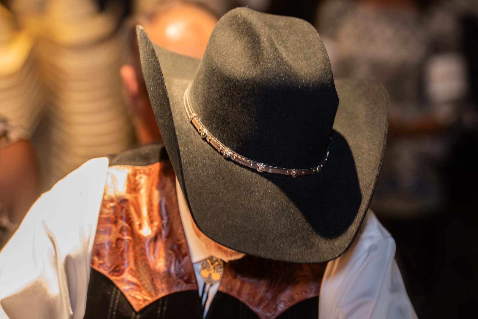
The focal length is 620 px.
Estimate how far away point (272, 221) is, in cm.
70.2
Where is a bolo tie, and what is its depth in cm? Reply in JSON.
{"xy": [209, 276], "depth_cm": 82.8}
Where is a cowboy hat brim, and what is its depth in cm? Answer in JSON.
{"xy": [264, 195], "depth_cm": 70.8}
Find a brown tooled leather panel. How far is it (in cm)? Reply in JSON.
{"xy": [142, 235], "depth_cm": 81.8}
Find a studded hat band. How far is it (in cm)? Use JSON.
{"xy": [242, 158], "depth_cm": 71.6}
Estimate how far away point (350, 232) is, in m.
0.716
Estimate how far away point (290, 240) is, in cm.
70.3
